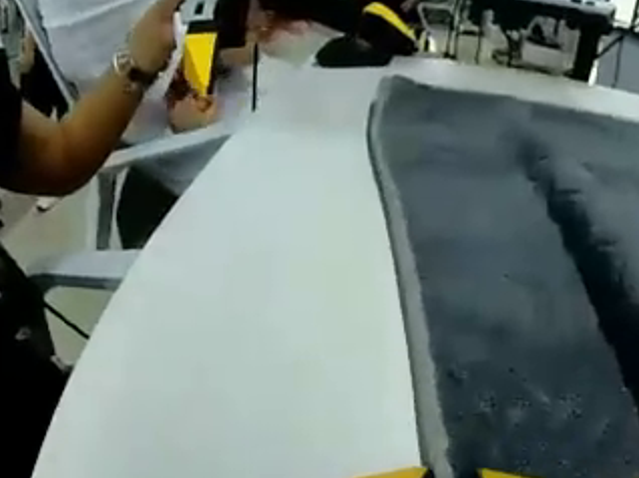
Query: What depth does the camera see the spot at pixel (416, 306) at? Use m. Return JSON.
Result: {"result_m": 0.166}
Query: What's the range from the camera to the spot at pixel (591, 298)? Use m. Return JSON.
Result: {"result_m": 0.157}
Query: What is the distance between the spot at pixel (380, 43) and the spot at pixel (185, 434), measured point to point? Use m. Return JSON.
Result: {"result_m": 0.290}
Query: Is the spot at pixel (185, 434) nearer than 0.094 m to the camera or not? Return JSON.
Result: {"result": false}
